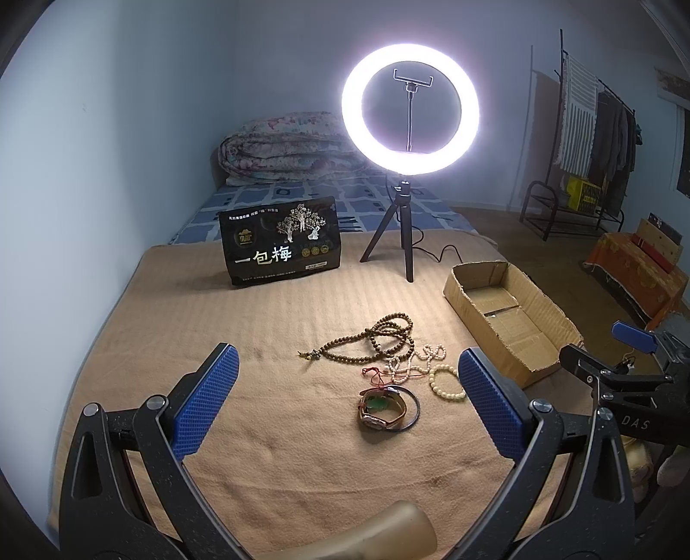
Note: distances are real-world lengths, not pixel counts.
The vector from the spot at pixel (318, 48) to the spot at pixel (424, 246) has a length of 1.38 m.
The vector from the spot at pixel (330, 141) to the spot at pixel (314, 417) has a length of 1.14 m.
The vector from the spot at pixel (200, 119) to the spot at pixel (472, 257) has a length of 1.13 m.
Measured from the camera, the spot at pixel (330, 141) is 1.12 m away.
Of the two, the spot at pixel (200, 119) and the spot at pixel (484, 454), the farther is the spot at pixel (200, 119).
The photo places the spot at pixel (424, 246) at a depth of 0.68 m.
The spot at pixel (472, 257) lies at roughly 0.64 m from the camera.
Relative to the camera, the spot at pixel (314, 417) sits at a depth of 0.30 m.
